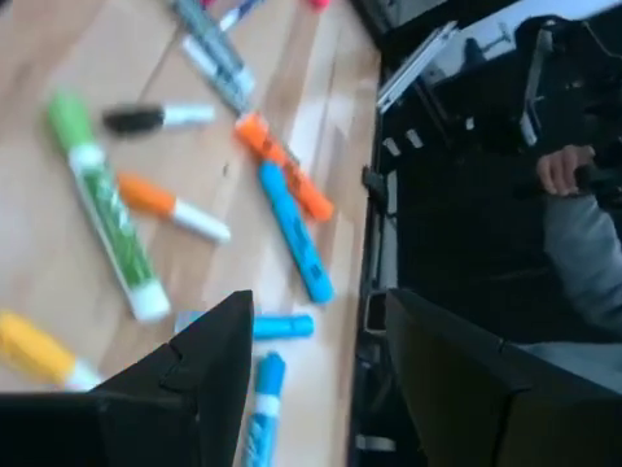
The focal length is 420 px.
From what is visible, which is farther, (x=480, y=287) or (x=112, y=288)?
(x=480, y=287)

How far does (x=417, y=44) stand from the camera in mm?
619

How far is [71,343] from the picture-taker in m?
0.189

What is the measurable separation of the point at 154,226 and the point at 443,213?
248.1cm

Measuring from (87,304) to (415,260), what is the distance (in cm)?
242.5

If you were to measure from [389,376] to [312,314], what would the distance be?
0.107m

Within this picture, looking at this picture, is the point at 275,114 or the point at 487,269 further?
the point at 487,269

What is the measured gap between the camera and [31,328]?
6.65 inches

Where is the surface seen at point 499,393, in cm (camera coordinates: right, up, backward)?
(2.7, -2.3, -6.2)

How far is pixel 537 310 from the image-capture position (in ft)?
6.398

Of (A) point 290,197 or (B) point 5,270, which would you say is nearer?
(B) point 5,270

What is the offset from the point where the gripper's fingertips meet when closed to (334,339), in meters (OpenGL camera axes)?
(0.017, -0.073, -0.262)

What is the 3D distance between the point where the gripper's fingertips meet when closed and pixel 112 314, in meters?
0.146

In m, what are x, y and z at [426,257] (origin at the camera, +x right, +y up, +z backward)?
(0.663, -0.139, -2.467)

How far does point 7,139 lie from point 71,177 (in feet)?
0.105

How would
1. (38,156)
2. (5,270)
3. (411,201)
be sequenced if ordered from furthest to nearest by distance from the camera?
(411,201) → (38,156) → (5,270)

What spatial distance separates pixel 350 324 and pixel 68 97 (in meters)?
0.297

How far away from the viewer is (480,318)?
6.878ft

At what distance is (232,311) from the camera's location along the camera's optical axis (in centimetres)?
8.8

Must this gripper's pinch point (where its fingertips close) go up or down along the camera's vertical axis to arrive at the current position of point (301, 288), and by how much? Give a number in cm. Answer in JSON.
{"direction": "down", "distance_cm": 2.5}

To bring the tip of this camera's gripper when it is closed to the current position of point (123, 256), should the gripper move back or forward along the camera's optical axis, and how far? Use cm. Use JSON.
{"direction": "forward", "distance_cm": 9.6}

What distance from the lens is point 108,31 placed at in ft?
0.805

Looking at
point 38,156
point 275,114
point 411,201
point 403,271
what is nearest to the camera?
point 38,156

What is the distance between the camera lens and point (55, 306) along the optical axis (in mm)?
187

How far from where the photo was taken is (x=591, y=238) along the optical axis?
60.1 centimetres

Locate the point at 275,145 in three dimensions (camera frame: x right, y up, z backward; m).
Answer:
(-0.029, 0.070, -0.335)
